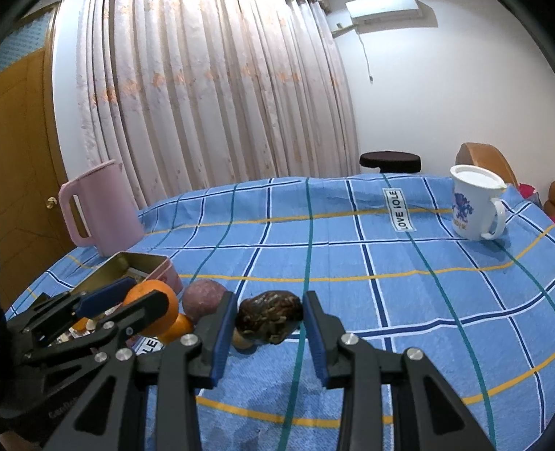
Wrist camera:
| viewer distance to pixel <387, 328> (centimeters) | 16.2 |
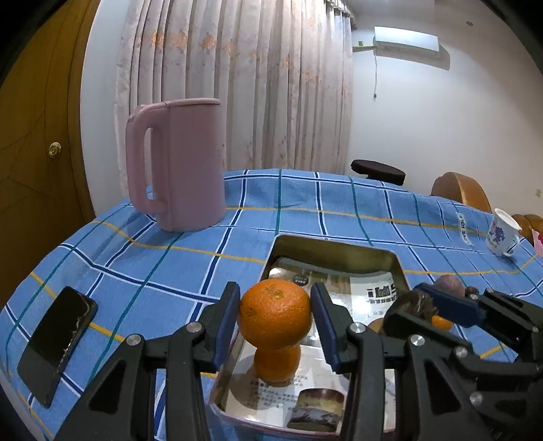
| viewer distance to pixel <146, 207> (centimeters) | 26.2 |
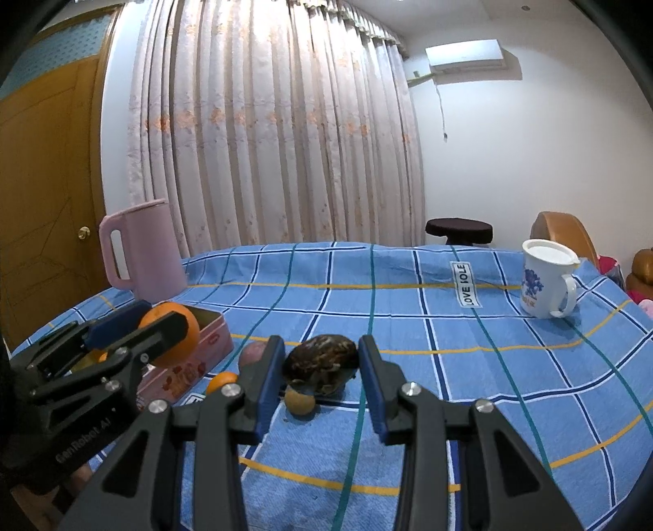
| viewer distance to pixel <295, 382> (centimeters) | 11.1 |
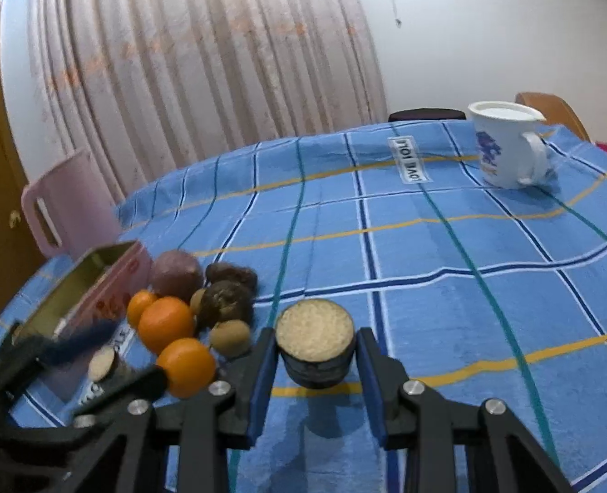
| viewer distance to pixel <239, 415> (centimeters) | 6.8 |
